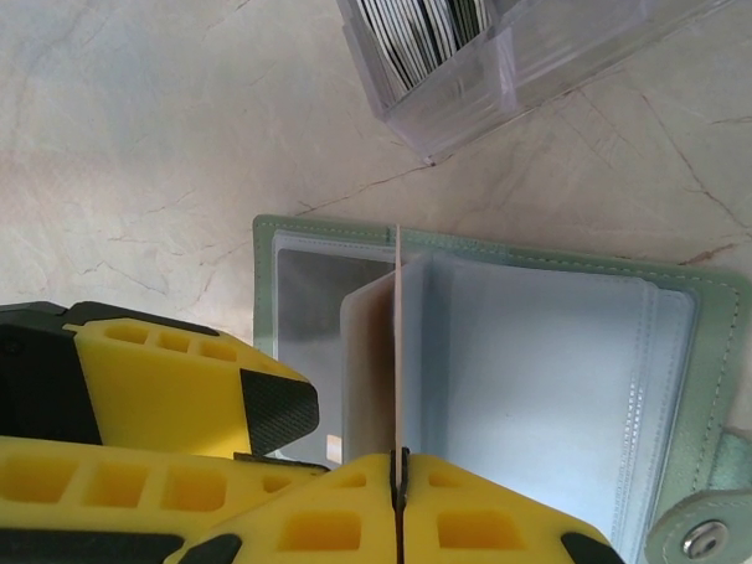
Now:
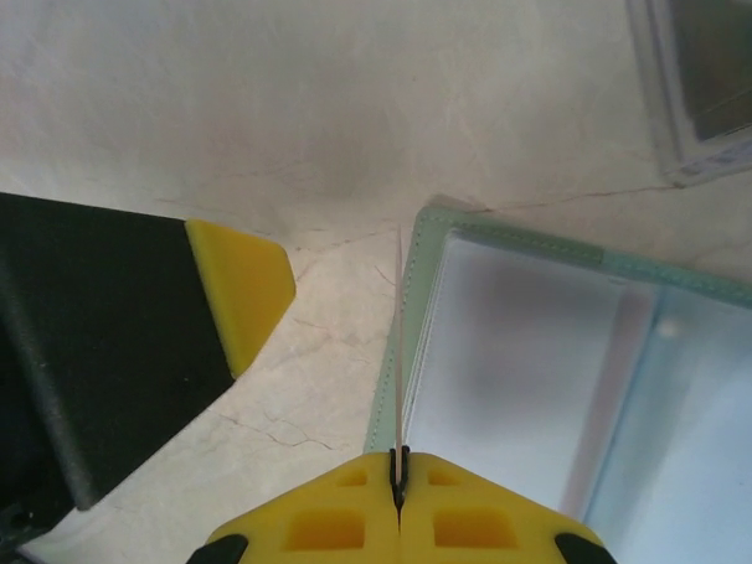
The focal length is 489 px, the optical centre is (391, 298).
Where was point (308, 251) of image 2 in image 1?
[207, 264]
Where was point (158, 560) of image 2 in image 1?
hidden
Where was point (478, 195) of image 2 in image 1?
[303, 197]
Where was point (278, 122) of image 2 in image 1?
[170, 161]
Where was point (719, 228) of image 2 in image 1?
[466, 196]
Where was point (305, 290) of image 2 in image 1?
[211, 296]
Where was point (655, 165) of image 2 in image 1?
[413, 150]
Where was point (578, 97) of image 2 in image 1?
[351, 103]
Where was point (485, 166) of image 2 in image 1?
[304, 173]
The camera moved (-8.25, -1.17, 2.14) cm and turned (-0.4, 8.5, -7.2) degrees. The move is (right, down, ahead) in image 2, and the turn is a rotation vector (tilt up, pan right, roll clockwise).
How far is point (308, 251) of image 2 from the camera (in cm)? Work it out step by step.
Same point in image 1: (207, 264)
Lens distortion: small
Without the rotation = (207, 264) rotated by (0.4, -8.5, 7.2) degrees = (125, 229)
Disparity in x = 125 - 308 = -183 px
Pixels from centre = 125 - 391 = -266 px
Depth = (focal length * move right - pixels from centre * move ahead) / disparity = (489 * (-8.25) - (-266) * 2.14) / (-183) = (-4034.25 - (-569.24)) / (-183) = -3465.01 / (-183) = 18.9 cm
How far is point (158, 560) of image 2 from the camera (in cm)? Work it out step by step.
Same point in image 1: hidden, so can't triangulate
Depth: about 26.9 cm
